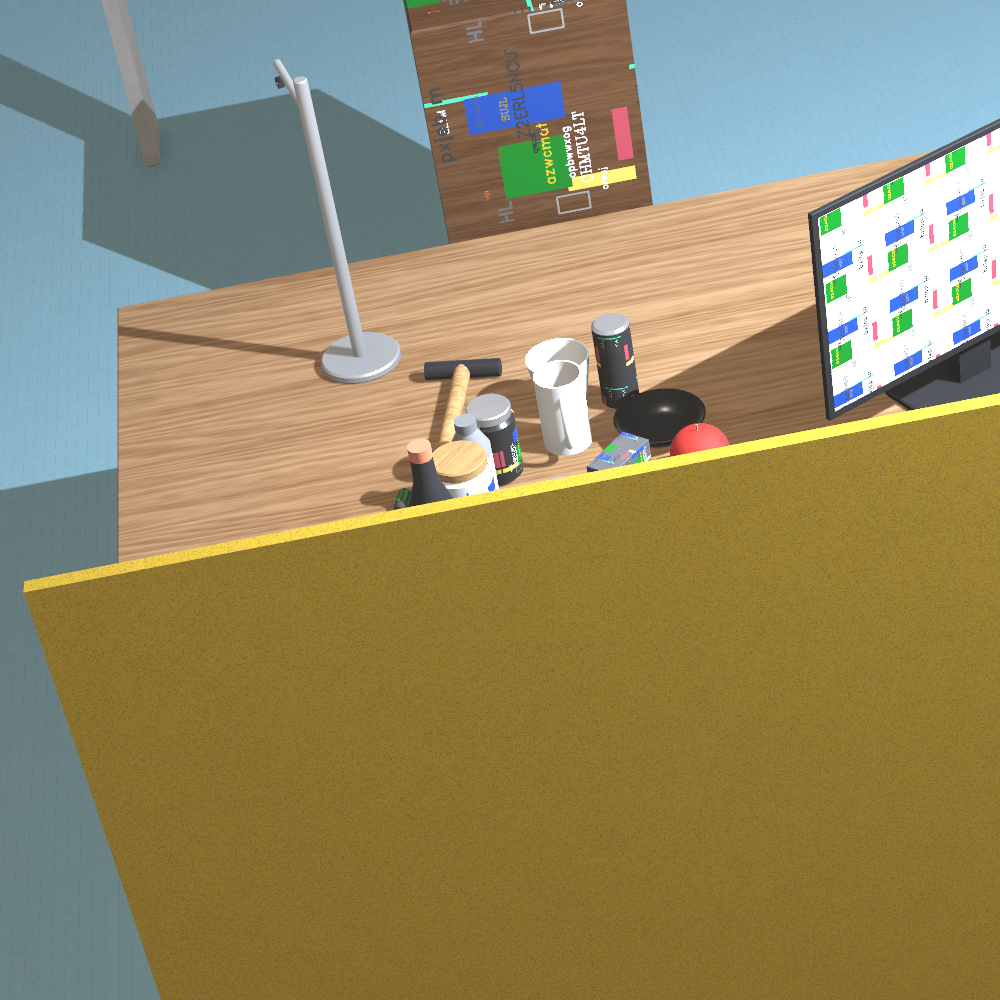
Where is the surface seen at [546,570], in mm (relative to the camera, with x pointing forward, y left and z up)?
(2921, -52, -80)

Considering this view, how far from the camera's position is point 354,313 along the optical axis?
3771mm

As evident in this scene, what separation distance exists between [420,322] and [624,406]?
438 mm

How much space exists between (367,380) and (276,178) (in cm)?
191.7

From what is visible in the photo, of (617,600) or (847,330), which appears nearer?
(617,600)

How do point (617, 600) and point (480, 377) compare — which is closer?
point (617, 600)

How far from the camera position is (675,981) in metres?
3.35

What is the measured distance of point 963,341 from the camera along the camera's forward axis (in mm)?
3496

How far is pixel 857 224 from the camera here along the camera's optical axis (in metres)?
3.28

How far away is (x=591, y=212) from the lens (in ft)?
15.23

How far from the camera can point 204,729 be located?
300.0 cm

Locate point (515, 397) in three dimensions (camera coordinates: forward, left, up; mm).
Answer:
(3698, -22, 146)

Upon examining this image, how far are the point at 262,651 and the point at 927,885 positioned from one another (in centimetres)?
94.2

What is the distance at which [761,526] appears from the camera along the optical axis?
9.582ft

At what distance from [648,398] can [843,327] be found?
359 mm

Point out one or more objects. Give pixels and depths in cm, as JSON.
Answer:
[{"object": "hammer", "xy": [458, 386], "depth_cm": 369.7}, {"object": "bowl", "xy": [659, 415], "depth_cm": 360.3}]

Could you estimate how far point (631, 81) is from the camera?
14.749ft

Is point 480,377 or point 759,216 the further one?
point 759,216
